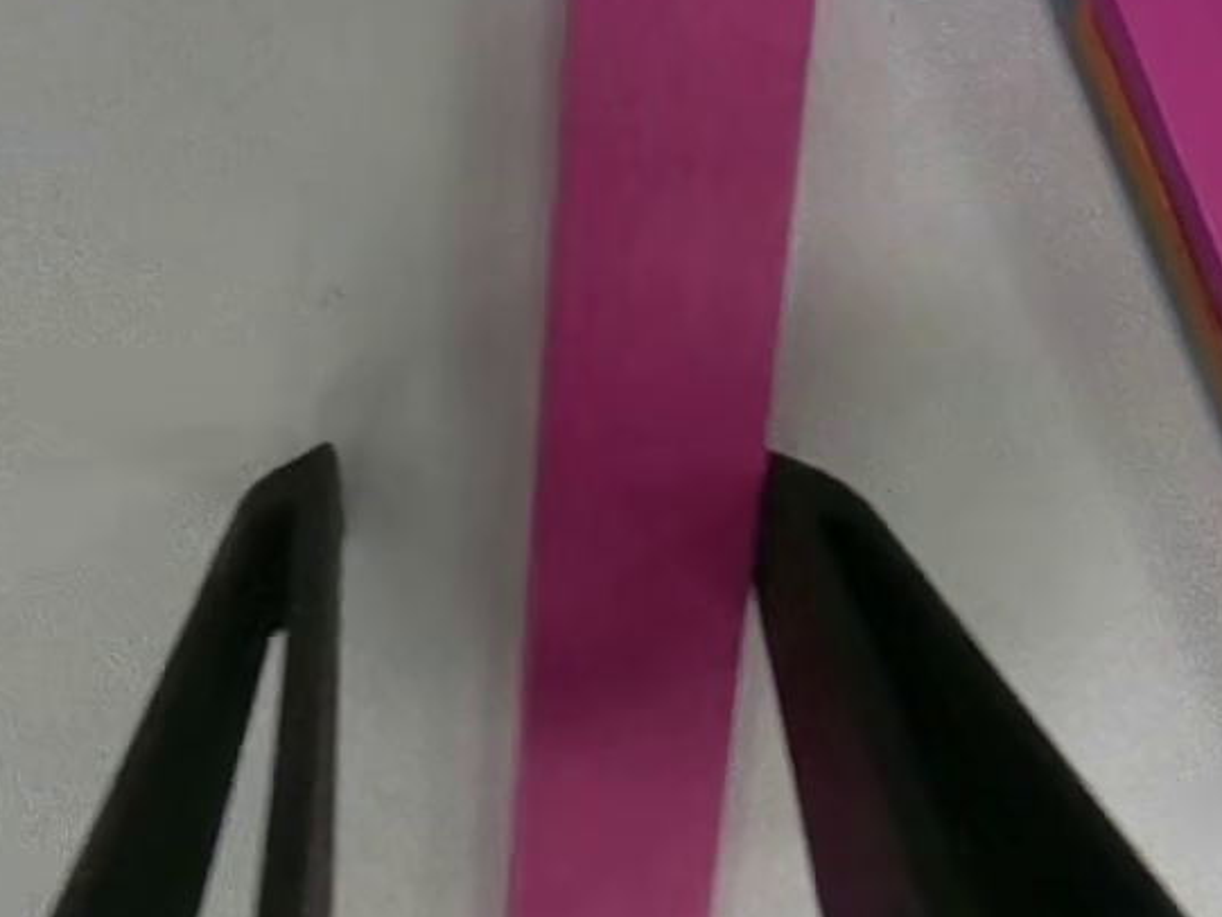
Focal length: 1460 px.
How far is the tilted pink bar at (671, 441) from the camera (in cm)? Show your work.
True size: about 1.8 cm
Edges: (538, 432), (766, 449)
Size in pixels = sqrt((766 - 538)^2 + (449 - 432)^2) = 229 px
Distance = focal length * true size / size in pixels = 1460 * 1.8 / 229 = 11.5 cm
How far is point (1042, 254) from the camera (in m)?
0.117
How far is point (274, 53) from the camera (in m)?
0.113
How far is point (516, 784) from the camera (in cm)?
12.3
